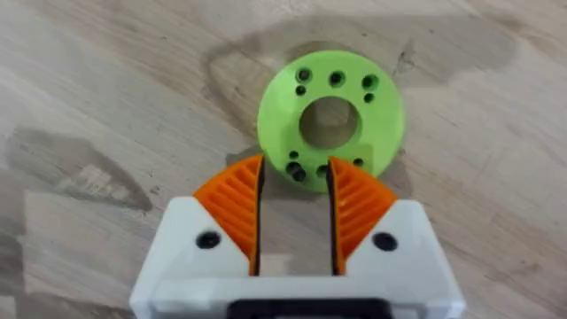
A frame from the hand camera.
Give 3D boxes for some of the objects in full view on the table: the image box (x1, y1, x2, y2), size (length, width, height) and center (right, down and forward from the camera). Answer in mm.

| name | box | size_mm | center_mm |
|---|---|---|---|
| green plastic ring | [257, 51, 405, 192] | [85, 79, 21] | [27, -25, 200] |

